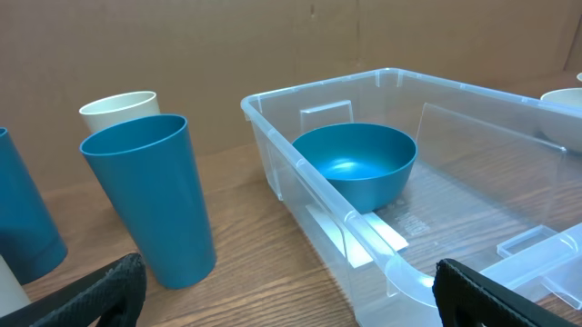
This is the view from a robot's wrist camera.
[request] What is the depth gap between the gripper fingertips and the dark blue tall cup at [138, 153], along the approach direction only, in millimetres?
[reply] 138 mm
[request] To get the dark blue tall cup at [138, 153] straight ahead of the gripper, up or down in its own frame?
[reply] down
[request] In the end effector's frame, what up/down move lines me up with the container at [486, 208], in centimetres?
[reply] 13.8 cm down
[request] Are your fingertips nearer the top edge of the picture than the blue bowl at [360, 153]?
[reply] no
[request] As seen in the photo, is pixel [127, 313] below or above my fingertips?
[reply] below
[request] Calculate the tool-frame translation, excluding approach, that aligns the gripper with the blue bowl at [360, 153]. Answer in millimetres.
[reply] 107 mm right, then 118 mm down
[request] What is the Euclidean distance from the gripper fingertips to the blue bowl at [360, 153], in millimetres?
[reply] 390 mm
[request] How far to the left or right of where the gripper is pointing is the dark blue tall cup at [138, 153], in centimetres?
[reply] 11.9 cm left
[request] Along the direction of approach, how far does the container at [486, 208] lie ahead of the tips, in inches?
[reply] 9.2 in
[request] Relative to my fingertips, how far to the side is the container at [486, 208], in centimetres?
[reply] 24.2 cm right
